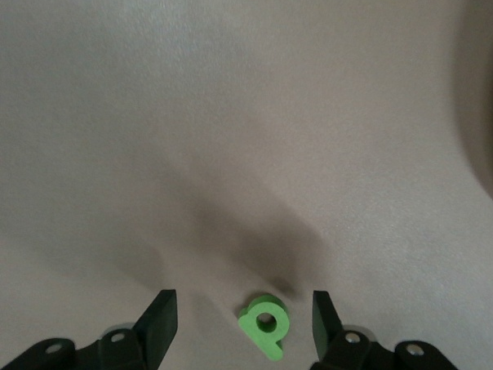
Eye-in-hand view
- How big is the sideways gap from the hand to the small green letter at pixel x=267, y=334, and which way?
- Right: 0.012 m
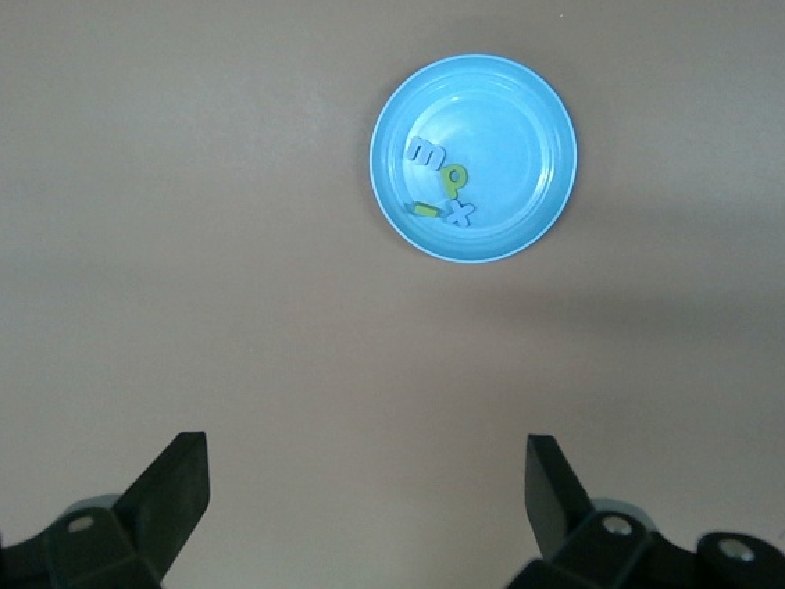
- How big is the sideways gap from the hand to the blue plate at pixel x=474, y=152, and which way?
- Right: 0.083 m
